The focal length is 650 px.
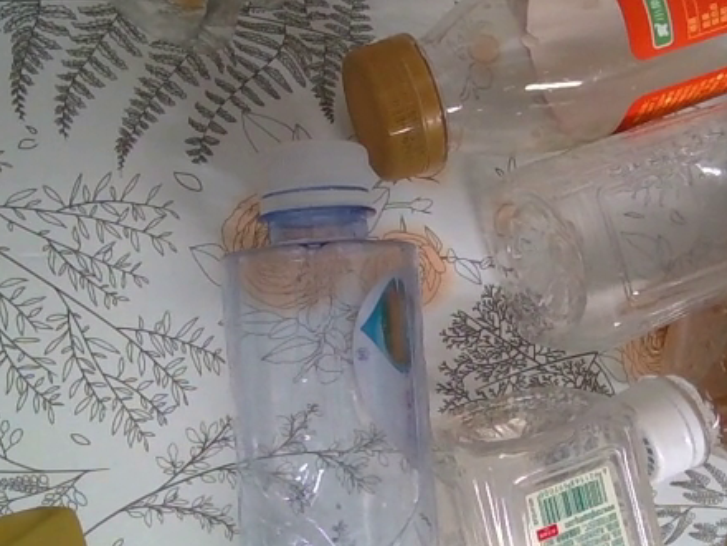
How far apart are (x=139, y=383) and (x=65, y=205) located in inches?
2.26

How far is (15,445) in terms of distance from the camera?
0.189m

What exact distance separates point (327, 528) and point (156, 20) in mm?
161

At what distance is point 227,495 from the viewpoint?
202 mm

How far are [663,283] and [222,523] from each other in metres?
0.152

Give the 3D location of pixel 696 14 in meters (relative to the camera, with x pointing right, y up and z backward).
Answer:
(0.095, 0.074, -0.181)

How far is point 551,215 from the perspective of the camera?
0.188m

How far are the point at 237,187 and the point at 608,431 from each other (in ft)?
0.441

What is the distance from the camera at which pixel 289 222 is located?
17.3cm

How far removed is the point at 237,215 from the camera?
207mm

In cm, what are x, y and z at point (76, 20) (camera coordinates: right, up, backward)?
(-8.6, 7.6, -20.0)

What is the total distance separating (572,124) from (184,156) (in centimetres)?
11.9

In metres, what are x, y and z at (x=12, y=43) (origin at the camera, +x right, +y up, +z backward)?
(-0.103, 0.067, -0.195)

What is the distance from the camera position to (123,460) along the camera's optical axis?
0.196 metres

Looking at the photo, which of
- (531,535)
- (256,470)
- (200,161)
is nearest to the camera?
(531,535)

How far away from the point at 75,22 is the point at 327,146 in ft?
0.304

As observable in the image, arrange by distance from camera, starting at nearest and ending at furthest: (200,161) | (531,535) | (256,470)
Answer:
(531,535)
(256,470)
(200,161)

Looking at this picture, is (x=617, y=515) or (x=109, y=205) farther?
(x=109, y=205)

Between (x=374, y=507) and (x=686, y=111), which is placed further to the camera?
(x=686, y=111)

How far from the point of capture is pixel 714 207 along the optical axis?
18.5 centimetres

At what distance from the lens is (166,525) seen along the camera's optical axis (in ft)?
0.647

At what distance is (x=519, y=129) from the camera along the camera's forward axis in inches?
7.67
